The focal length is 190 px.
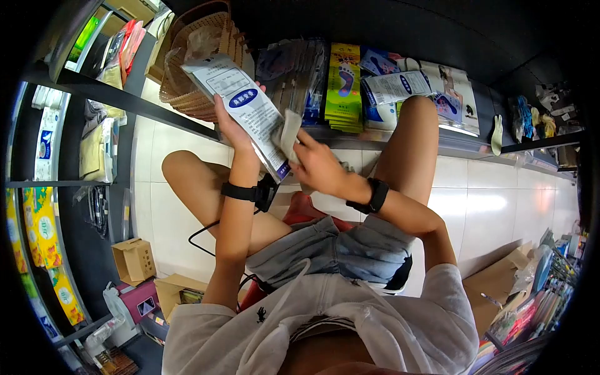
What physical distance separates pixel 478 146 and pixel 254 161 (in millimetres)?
800

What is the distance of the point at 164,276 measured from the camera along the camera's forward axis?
0.893 meters

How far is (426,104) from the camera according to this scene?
30.9 centimetres

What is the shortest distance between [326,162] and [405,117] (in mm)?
225

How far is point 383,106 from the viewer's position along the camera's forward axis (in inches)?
19.54

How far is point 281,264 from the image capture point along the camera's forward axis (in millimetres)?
366

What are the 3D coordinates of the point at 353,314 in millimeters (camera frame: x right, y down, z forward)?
(62, 149, 177)

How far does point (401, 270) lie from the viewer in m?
0.336

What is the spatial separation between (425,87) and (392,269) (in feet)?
1.848

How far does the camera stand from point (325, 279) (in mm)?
300

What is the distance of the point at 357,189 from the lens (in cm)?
29.8

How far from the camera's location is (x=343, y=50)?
498mm

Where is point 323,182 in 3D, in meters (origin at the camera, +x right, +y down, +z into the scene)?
(0.038, -0.003, 0.294)

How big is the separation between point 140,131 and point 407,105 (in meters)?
1.443

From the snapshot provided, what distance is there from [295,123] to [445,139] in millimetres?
555

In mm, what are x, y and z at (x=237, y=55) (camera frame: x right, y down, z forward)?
(-159, -332, 398)

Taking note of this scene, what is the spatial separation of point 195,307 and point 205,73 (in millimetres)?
360

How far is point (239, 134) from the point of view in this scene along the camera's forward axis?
11.10 inches
